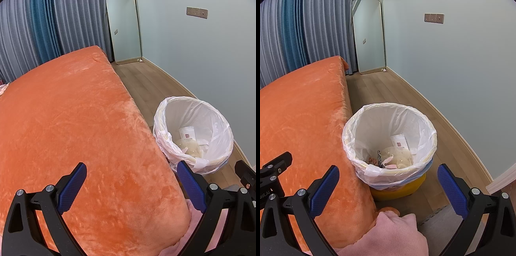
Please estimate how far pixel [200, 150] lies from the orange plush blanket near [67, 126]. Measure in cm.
About 51.3 cm.
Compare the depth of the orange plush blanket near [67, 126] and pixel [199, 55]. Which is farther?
Pixel [199, 55].
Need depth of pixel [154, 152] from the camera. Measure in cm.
About 29.7 cm.
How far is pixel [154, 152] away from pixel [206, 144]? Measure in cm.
About 25.8 cm.
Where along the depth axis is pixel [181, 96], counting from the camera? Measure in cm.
About 37.8 cm.
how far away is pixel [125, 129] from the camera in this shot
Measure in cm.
About 34.5 cm.
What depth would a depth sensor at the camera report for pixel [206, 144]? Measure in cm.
About 39.9 cm.
